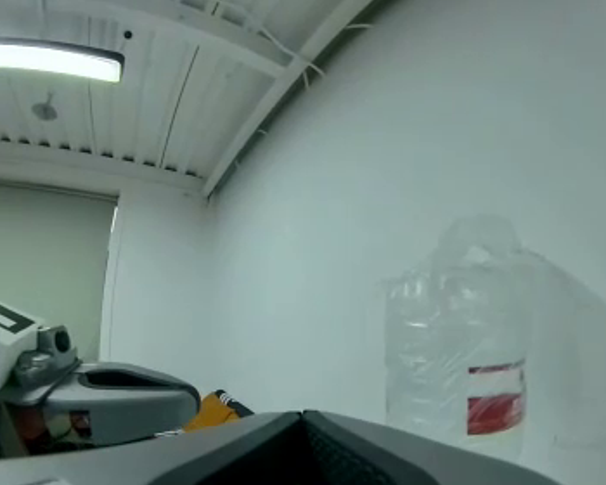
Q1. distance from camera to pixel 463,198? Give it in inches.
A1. About 28.3 in.

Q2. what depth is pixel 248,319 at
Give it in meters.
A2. About 1.757 m.

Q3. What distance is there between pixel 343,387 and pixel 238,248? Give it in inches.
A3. About 59.9 in.

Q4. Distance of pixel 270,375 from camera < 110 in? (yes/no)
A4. Yes.

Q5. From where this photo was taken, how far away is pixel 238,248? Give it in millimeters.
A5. About 2170 mm.

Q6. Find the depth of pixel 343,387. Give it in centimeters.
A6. About 93.0 cm.

